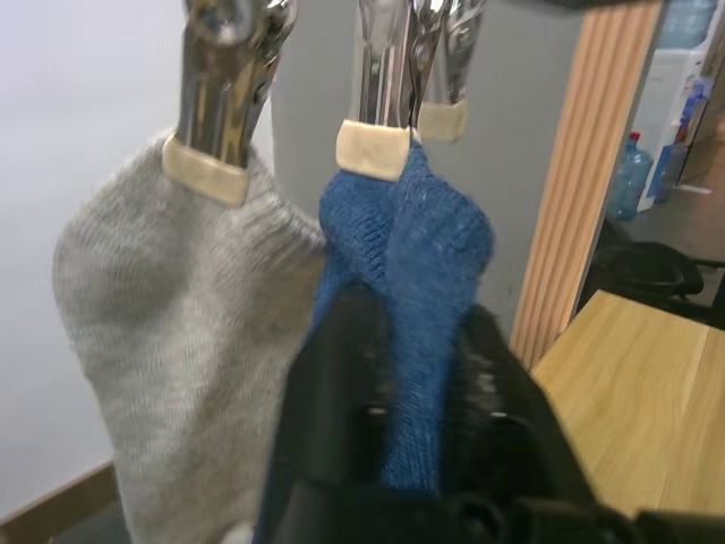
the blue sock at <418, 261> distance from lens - 3.0in.
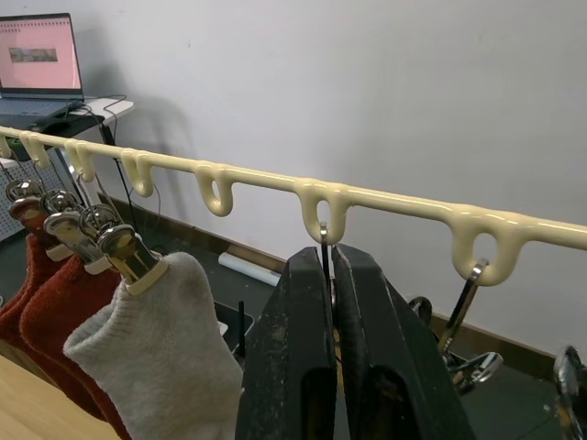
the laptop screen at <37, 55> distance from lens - 39.6in.
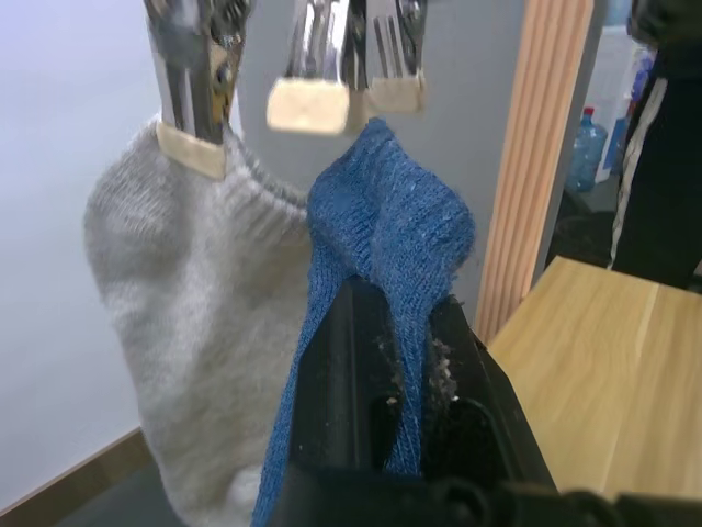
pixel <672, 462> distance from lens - 10.2in.
